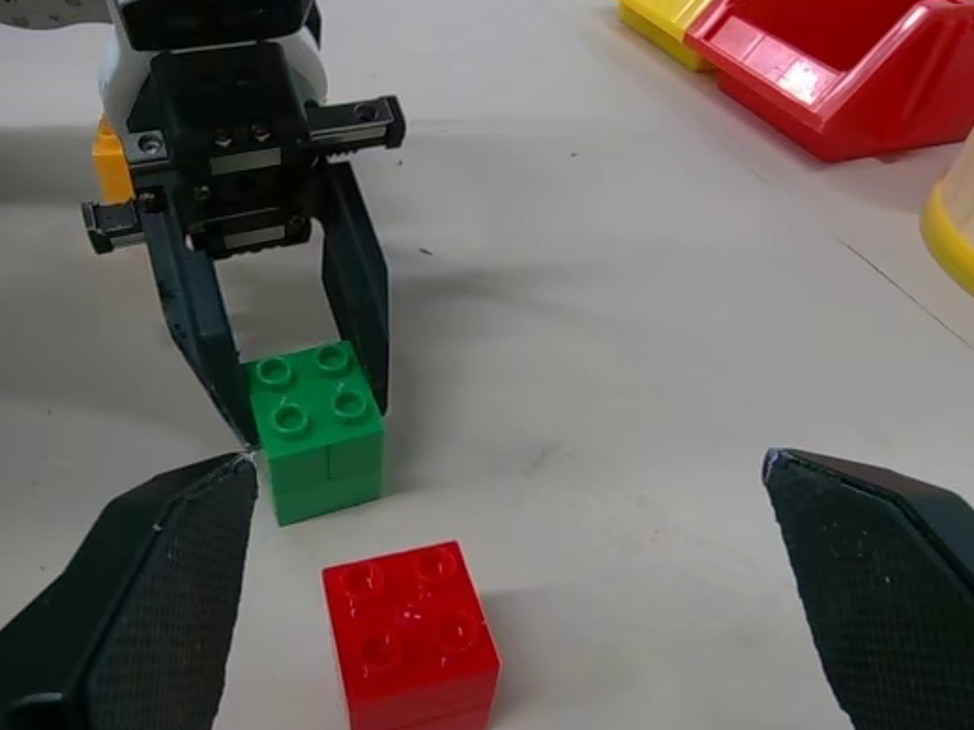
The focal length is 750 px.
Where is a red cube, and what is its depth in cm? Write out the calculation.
Pixel: (420, 665)
Endpoints: (340, 668), (490, 636)
Size in pixels = √((490 - 340)² + (668 - 636)²) = 153 px
True size ≈ 3.0 cm
Depth = focal length · true size / size in pixels = 750 · 3.0 / 153 = 14.7 cm
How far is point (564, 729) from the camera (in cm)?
17.0
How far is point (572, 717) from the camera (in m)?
0.172
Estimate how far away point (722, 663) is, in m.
0.181
